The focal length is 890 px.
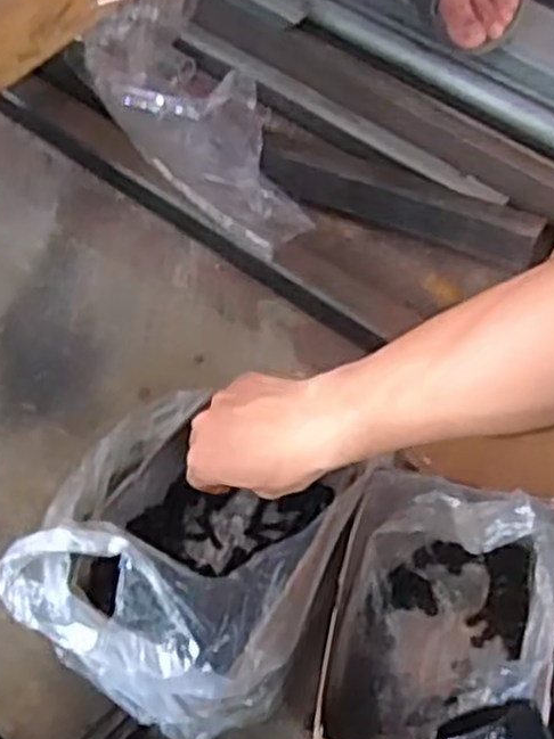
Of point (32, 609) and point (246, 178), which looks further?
point (246, 178)

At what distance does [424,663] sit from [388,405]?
25.3cm

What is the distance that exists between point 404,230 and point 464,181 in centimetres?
7.7

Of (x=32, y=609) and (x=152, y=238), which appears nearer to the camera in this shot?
(x=32, y=609)

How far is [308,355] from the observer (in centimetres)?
80.9

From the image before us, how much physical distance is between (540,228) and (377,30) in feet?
0.929

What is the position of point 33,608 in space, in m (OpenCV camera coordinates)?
(-0.161, 0.158, 0.572)

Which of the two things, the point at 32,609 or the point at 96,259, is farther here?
the point at 96,259

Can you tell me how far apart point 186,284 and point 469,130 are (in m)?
0.310

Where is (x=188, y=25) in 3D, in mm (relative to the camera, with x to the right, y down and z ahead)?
(-92, -353, 969)

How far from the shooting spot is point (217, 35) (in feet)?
3.186

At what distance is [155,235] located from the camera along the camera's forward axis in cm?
88.4

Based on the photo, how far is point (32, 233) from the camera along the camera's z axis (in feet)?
2.884

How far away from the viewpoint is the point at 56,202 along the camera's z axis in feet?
2.960

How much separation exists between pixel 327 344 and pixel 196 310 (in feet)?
0.414

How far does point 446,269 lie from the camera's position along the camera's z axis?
2.747 feet

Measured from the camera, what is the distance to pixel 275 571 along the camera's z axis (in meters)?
0.584

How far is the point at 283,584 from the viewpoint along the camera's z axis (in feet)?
1.912

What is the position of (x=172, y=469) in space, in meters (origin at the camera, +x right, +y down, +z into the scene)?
(-0.083, 0.081, 0.698)

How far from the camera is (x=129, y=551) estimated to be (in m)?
0.555

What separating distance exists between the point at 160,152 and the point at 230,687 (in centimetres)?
50.7
